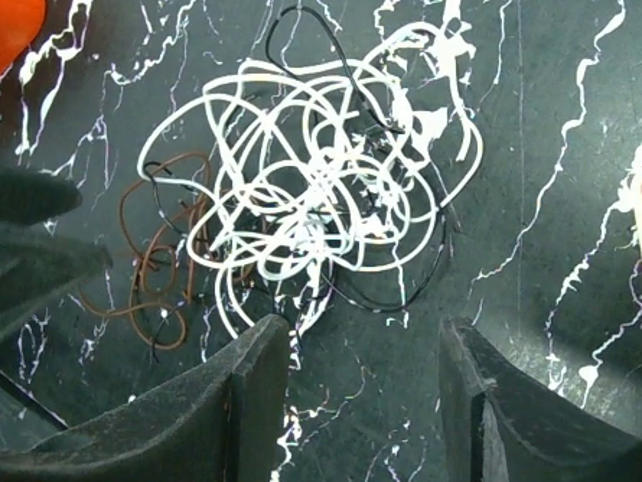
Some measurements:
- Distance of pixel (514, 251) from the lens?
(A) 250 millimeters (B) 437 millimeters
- A
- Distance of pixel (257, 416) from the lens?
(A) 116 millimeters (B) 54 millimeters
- A
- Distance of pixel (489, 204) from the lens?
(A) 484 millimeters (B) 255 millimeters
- B
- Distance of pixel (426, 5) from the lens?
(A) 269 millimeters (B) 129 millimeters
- A
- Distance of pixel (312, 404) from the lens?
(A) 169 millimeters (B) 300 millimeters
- B
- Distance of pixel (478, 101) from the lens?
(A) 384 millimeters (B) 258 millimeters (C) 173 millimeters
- B
